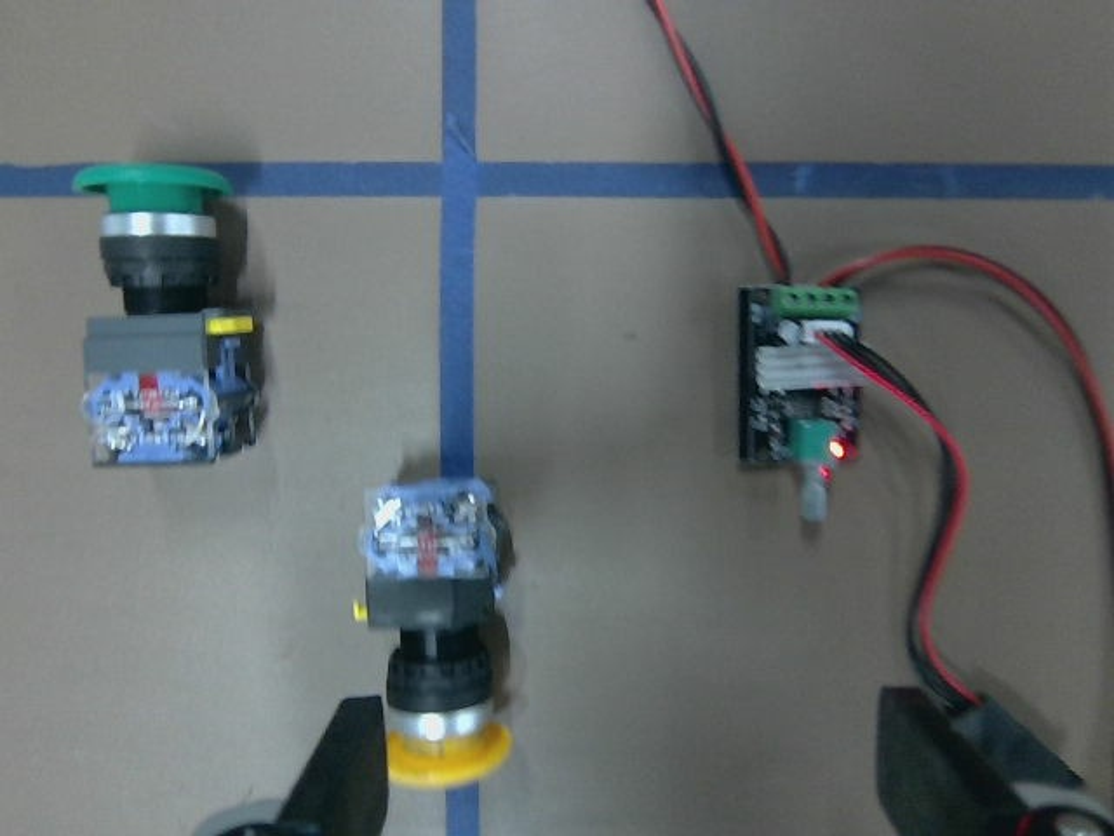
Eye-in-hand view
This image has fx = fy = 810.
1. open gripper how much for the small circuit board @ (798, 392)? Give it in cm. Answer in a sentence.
The physical width of the small circuit board @ (798, 392) comes out to 3 cm.
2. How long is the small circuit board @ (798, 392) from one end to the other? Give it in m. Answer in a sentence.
In the real world, the longest dimension of the small circuit board @ (798, 392) is about 0.05 m.
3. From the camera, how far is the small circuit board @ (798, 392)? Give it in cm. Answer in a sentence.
The estimated depth of the small circuit board @ (798, 392) from the camera is 23 cm.
